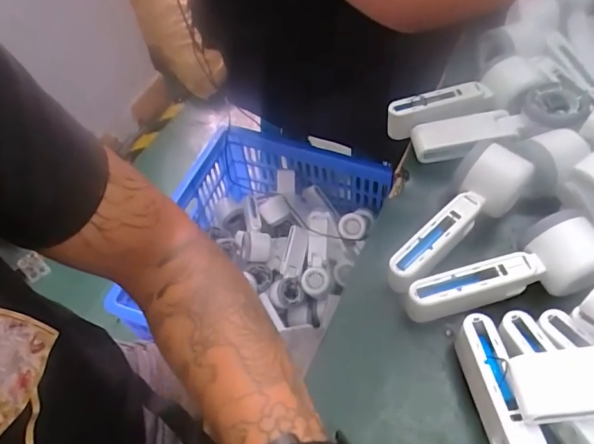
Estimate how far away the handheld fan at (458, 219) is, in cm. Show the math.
Edges: (509, 150), (401, 293)
True span ≈ 15.3 cm
Apparent span = √((509 - 401)² + (293 - 150)²) = 179 px
Focal length ≈ 460 px
Depth = focal length × true span / apparent span = 460 × 15.3 / 179 = 39.3 cm
